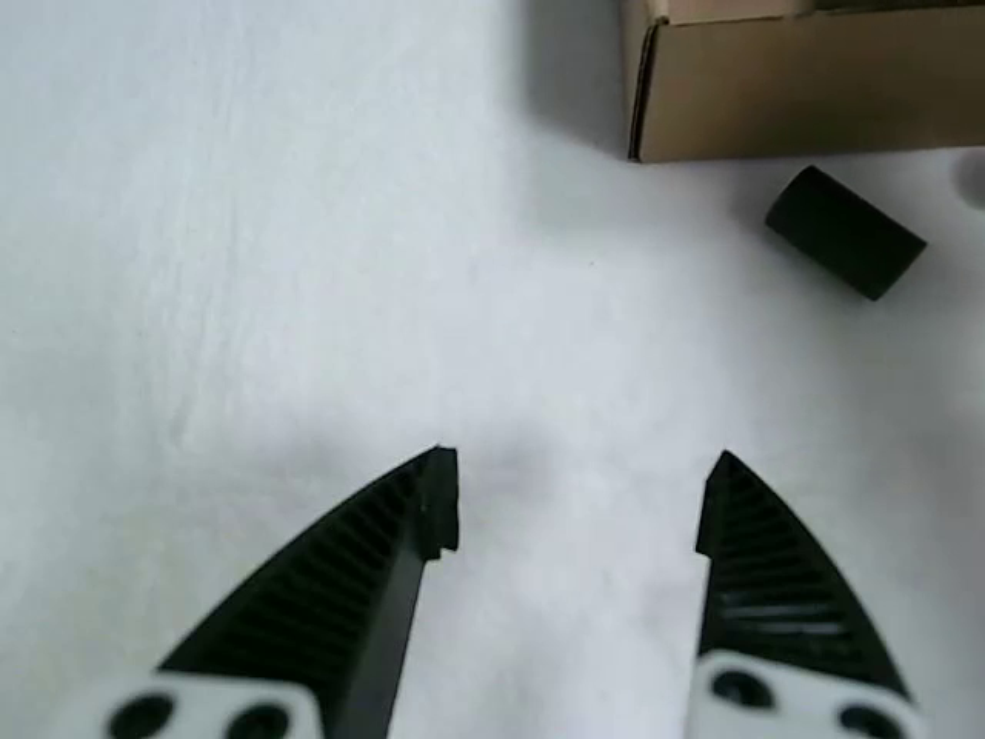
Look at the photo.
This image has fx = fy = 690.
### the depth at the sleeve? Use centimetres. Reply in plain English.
Along the camera's viewing axis, the sleeve is 17.7cm out.

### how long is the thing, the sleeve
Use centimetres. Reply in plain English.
Measured end to end, the sleeve is approximately 3.6cm.

